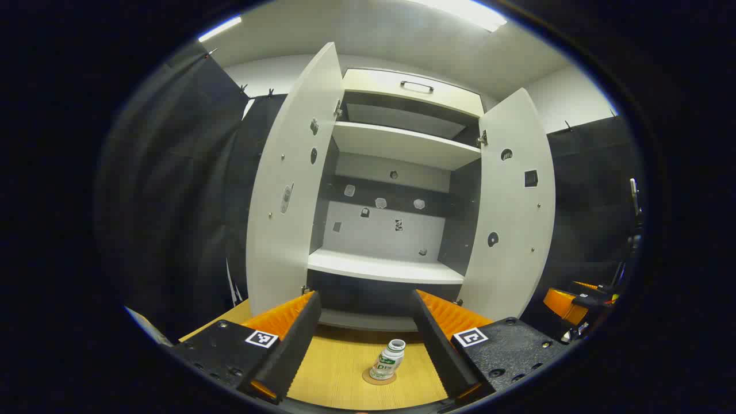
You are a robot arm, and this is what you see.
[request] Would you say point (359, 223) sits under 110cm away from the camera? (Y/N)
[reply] Y
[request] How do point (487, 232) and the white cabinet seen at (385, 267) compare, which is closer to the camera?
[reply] point (487, 232)
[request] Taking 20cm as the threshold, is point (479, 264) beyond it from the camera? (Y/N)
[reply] Y
